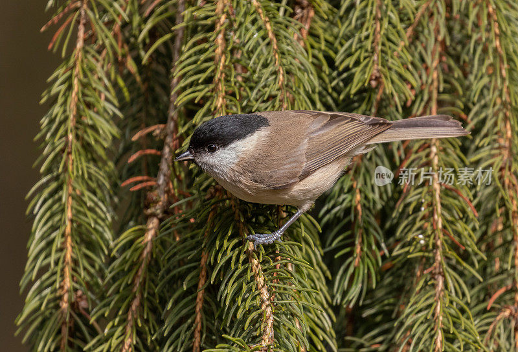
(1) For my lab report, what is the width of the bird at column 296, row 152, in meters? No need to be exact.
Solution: Close to 0.04 meters.
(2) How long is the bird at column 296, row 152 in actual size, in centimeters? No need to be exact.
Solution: I make the bird at column 296, row 152 about 11 centimeters.
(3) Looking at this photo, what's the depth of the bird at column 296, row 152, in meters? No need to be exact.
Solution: It's about 0.30 meters away.
